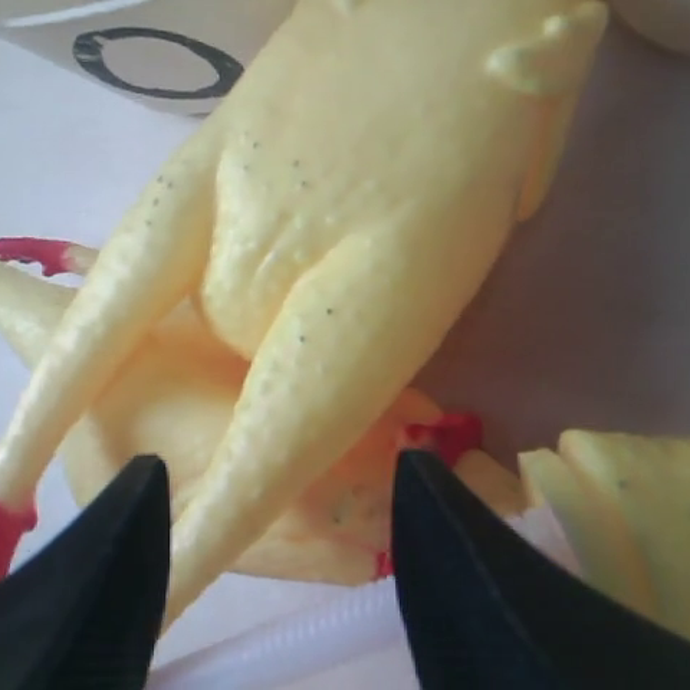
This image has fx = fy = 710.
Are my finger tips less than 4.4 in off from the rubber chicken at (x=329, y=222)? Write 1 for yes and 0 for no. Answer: 1
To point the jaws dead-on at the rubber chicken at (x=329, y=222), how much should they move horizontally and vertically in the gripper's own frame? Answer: right 0.4 in, up 1.5 in
